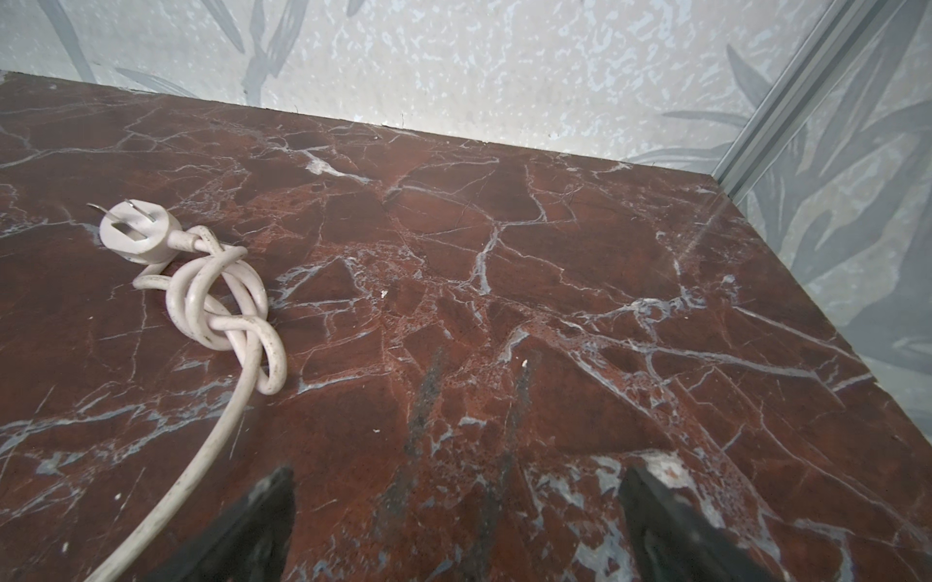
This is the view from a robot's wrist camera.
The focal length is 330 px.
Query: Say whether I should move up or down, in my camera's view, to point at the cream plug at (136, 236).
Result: Move up in the image.
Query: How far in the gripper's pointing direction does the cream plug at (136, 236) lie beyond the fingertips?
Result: Estimated 13.4 centimeters.
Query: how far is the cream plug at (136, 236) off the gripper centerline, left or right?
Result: From here, 19.1 centimeters to the left.
